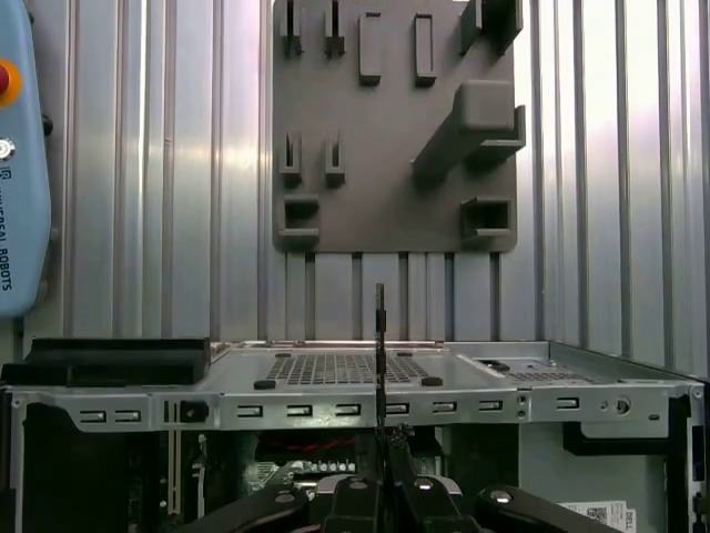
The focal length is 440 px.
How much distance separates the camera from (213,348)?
1.035 feet

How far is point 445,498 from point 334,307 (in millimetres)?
269

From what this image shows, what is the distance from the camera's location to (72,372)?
0.696 feet

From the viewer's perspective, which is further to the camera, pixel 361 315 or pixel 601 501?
pixel 361 315

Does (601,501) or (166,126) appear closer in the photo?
(601,501)

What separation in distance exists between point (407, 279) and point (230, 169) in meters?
0.176

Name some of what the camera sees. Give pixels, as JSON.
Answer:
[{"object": "ram", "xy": [379, 355]}]

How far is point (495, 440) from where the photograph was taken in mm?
249

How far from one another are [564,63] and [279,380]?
36.8 centimetres

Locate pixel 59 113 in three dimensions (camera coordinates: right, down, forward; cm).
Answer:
(-24.3, -13.1, 35.9)

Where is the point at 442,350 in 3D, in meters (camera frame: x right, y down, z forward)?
(0.064, 0.056, 0.320)

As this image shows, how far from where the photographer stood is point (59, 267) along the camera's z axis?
13.94 inches

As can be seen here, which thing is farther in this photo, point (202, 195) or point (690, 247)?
point (690, 247)

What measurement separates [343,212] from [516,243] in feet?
0.495

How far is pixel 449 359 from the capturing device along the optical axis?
282 millimetres

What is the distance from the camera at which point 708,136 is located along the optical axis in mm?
394

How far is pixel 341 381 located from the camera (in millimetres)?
223

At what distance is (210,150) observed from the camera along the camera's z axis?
1.203ft
